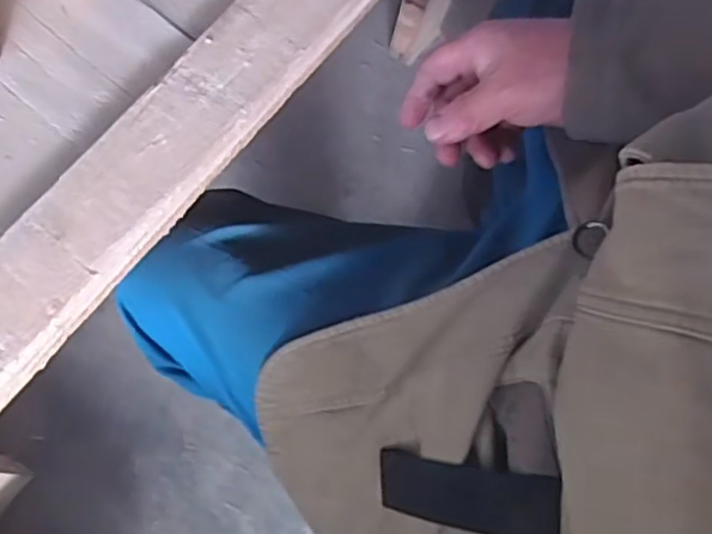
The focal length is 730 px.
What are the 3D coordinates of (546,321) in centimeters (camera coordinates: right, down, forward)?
(10.1, 2.8, 40.8)

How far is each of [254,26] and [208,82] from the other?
0.049m

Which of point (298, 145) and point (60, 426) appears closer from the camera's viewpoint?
point (60, 426)

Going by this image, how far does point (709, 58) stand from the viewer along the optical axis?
0.407 metres

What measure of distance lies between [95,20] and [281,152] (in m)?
0.656

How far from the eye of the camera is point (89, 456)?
996mm

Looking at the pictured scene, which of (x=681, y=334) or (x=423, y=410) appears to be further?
(x=423, y=410)

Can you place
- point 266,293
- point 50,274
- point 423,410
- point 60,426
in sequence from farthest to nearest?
point 60,426, point 266,293, point 423,410, point 50,274

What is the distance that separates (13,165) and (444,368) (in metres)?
0.286

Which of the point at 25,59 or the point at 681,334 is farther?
the point at 25,59

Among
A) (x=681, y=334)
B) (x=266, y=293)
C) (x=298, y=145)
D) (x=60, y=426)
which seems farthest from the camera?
(x=298, y=145)

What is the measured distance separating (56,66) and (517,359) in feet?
1.100

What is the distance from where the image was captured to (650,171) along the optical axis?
297 mm

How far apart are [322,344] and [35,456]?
0.667 metres

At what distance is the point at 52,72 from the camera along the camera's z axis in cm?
44.4

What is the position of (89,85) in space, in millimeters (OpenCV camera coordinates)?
(-172, -117, 444)

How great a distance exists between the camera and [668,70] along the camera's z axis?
0.418 m

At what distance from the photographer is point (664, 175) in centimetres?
29.2

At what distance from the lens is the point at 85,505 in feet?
3.167

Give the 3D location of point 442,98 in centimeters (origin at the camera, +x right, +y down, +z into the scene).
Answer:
(6.0, -12.0, 51.6)

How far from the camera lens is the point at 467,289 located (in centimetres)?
44.4

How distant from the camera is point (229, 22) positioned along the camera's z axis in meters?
0.450

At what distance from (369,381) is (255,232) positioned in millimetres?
144
